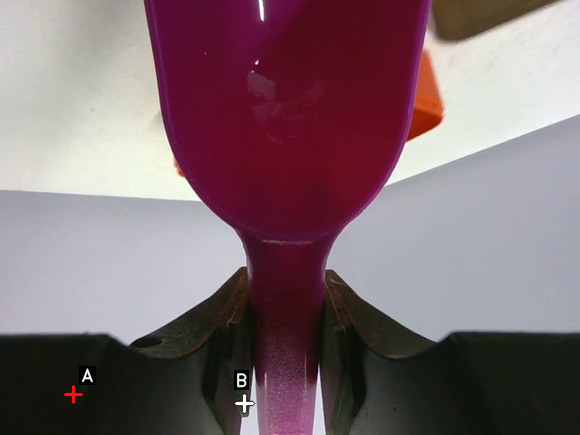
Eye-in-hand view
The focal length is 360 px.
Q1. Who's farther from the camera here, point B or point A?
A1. point B

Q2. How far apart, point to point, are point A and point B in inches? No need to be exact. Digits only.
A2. 3

